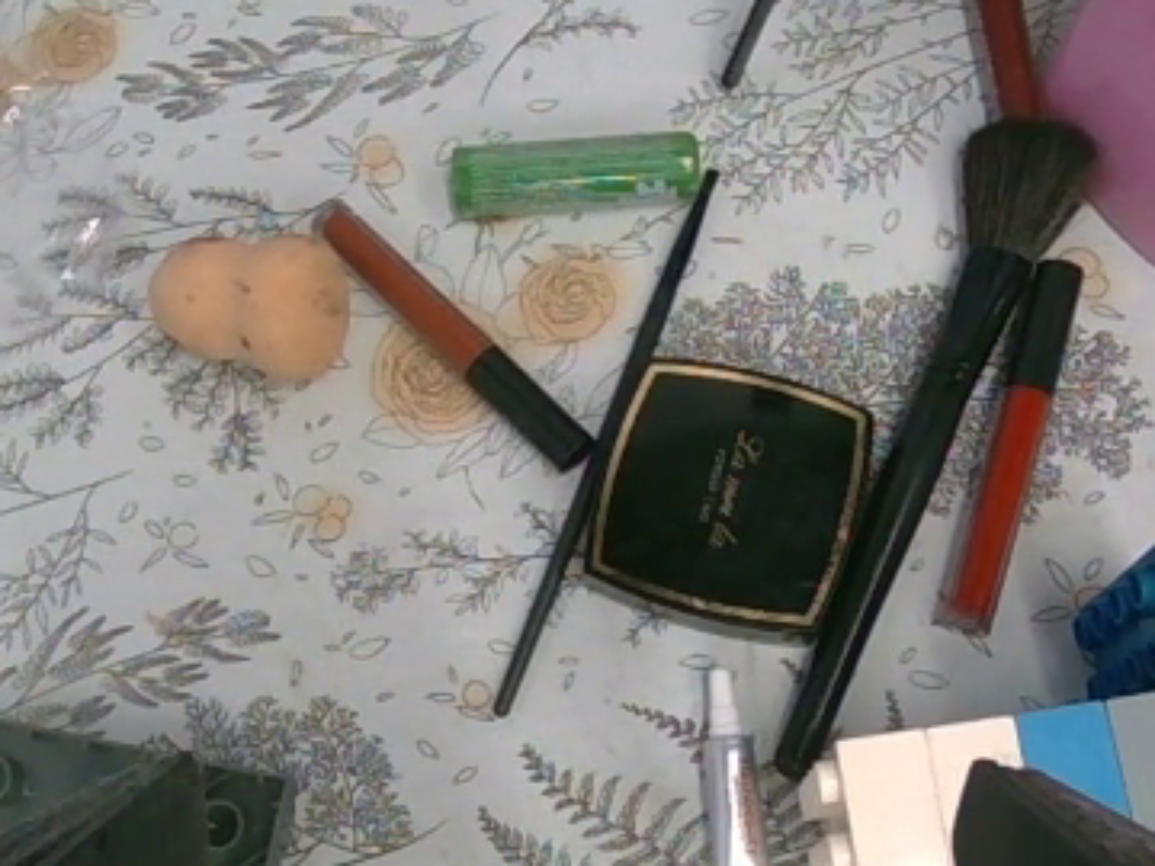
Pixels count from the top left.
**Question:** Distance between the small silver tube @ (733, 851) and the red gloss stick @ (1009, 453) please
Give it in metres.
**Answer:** Around 0.125 m

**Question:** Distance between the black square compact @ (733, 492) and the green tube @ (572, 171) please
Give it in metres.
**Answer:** Around 0.103 m

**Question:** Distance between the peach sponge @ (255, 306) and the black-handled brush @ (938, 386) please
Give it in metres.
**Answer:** Around 0.178 m

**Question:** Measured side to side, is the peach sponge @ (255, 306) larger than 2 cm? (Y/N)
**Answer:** Y

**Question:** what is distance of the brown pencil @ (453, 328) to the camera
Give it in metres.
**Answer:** Around 0.375 m

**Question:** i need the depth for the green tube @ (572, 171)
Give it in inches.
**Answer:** Around 14.9 in

